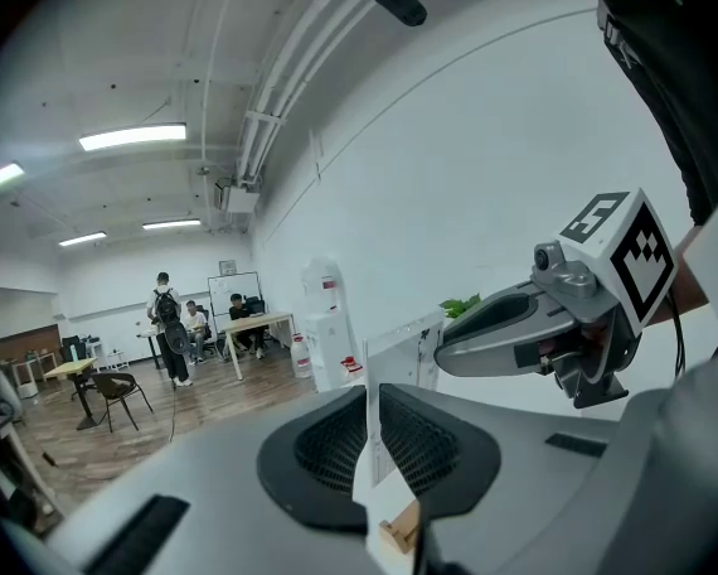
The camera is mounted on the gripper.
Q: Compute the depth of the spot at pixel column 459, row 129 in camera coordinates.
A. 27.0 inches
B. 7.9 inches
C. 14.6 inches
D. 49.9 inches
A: A. 27.0 inches
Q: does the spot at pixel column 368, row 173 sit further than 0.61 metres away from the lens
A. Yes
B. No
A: A. Yes
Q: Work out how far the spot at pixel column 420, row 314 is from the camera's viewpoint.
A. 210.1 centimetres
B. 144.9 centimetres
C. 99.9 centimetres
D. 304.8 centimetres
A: C. 99.9 centimetres
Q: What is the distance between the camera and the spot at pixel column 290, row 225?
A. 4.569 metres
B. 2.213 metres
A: B. 2.213 metres
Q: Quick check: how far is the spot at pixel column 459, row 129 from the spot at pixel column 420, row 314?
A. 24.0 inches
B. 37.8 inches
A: B. 37.8 inches
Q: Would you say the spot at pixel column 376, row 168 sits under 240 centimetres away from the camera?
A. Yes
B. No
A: A. Yes
